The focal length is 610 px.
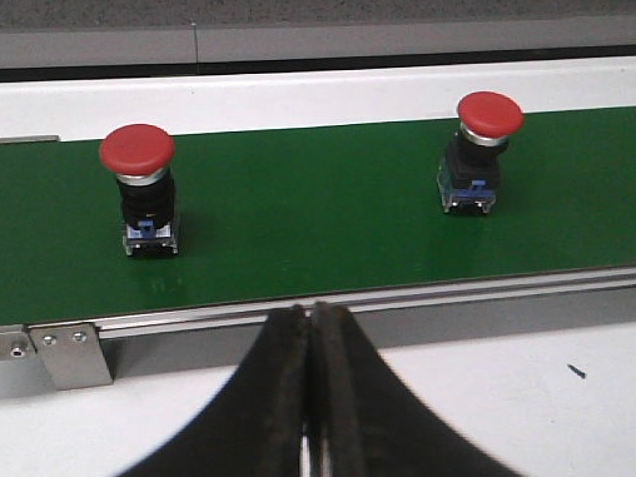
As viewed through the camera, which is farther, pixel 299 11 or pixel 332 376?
pixel 299 11

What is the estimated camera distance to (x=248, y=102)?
1.866ft

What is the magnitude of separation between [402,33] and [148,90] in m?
0.250

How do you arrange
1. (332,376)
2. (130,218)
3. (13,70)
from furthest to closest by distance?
(13,70)
(130,218)
(332,376)

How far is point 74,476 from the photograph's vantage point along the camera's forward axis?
34.9 cm

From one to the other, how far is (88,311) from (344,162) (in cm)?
19.4

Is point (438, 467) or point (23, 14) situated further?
point (23, 14)

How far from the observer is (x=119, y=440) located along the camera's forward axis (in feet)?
1.191

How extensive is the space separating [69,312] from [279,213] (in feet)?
0.448

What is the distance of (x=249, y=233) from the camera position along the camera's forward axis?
0.380 m

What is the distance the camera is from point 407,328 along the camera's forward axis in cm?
42.7

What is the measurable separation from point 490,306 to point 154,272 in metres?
0.235

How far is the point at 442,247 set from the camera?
1.253ft

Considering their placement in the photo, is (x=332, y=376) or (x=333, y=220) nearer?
(x=332, y=376)

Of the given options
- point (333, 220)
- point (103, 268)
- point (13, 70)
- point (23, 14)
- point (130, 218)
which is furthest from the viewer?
point (13, 70)

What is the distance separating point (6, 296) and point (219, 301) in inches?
4.60

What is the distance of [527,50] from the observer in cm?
63.8

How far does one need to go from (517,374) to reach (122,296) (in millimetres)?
254

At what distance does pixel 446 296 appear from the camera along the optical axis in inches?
14.83

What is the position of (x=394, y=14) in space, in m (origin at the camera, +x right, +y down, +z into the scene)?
(0.071, -0.208, 0.563)

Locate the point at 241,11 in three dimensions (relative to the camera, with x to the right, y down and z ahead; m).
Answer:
(-0.069, -0.202, 0.539)

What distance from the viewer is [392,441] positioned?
7.3 centimetres

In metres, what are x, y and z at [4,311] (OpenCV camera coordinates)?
(-0.170, 0.039, 0.334)
